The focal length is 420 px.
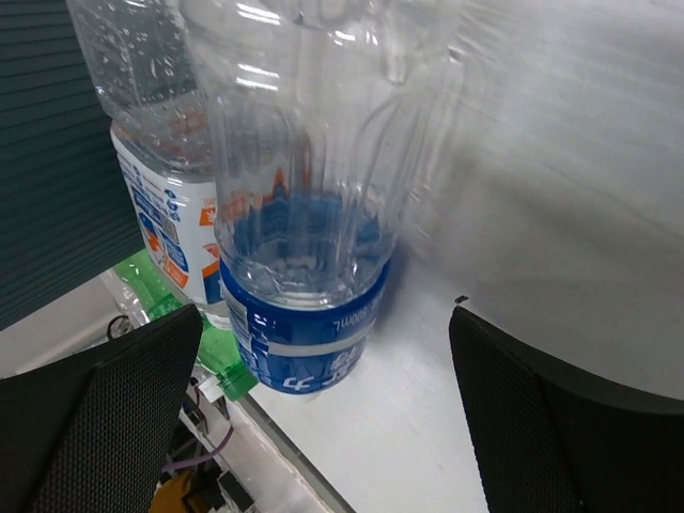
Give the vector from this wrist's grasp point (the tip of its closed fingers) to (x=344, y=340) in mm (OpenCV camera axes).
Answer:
(7, 12, 4)

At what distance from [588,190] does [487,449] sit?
0.073 meters

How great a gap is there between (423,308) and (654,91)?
0.369 ft

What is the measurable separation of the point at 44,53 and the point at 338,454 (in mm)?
333

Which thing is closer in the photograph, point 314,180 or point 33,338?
point 314,180

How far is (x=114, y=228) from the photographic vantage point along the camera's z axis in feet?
0.711

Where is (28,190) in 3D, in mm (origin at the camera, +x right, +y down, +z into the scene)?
(-131, -30, 172)

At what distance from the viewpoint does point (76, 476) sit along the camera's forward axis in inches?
3.18

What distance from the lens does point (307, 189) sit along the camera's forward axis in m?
0.148

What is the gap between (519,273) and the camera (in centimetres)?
13.7

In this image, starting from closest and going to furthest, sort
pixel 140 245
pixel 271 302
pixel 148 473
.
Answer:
1. pixel 148 473
2. pixel 271 302
3. pixel 140 245

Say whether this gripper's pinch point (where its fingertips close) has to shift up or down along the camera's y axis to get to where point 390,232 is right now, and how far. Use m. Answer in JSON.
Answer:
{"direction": "up", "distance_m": 0.028}

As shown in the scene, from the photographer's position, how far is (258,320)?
0.482 ft

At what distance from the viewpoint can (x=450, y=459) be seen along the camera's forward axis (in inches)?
8.88

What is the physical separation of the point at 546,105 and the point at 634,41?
0.022 meters

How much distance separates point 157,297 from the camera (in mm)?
317

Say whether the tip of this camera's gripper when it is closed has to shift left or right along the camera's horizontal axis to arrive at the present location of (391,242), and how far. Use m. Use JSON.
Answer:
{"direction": "right", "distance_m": 0.026}

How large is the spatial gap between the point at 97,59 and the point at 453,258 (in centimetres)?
14.3

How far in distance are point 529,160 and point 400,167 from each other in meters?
0.046

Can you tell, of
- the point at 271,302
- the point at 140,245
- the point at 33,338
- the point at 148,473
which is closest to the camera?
the point at 148,473

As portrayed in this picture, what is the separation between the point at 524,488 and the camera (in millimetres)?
86

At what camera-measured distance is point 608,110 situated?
0.320ft

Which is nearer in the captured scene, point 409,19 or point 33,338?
point 409,19

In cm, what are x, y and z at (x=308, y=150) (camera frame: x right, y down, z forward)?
(-1.2, -4.0, 14.8)

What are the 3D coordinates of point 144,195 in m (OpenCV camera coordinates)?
(-0.081, -0.028, 0.171)

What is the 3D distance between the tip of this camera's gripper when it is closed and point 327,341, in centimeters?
1.2

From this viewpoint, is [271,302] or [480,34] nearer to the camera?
[480,34]
